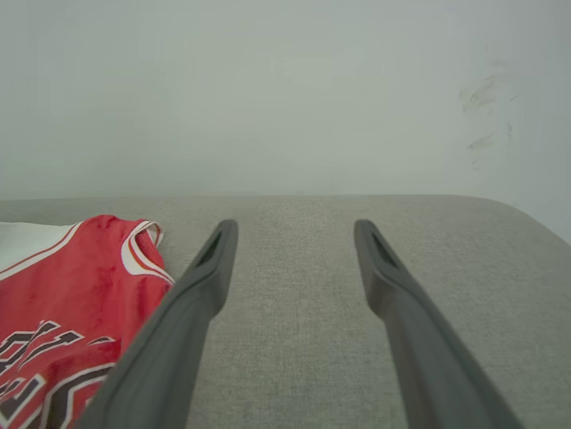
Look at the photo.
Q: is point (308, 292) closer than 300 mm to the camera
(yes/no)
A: yes
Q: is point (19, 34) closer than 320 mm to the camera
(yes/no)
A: no
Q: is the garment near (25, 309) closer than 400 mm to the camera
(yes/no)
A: yes
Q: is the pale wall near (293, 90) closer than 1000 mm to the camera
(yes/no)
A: yes
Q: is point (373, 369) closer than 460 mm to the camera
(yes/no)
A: yes
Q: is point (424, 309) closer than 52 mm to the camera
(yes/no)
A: no
